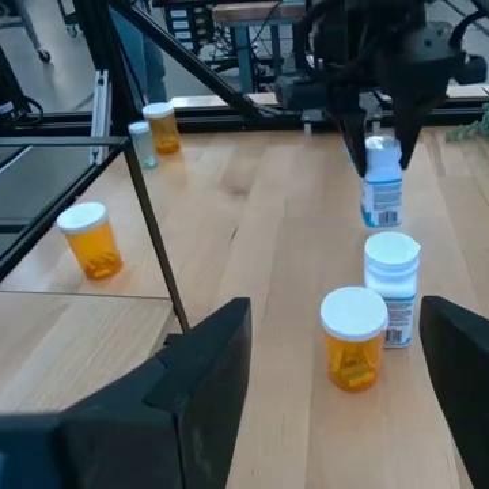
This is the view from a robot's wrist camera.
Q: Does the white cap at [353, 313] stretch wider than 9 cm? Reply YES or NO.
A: NO
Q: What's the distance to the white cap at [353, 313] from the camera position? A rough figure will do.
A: 29 cm
